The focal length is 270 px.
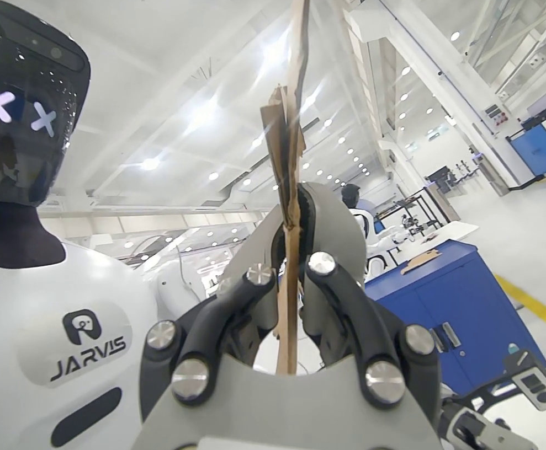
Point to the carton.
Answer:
[295,142]

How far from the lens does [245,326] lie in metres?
0.083

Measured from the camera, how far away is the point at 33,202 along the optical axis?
0.987ft

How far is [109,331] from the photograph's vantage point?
263 mm

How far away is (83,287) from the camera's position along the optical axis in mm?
271

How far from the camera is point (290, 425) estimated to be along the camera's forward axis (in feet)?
0.188

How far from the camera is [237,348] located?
0.081 m

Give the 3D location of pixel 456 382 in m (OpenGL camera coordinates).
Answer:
(0.813, -0.696, -1.144)

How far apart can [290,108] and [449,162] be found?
664.2 cm

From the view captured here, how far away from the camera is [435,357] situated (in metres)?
0.068

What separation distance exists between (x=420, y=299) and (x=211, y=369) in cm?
135.5

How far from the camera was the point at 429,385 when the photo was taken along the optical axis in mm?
63

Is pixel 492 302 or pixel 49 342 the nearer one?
pixel 49 342

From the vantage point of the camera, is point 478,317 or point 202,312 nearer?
point 202,312

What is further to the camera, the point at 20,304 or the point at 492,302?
the point at 492,302

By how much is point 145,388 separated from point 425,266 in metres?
1.527

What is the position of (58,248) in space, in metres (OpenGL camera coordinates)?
(-0.236, -0.026, -0.295)

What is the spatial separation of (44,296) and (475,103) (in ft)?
16.213
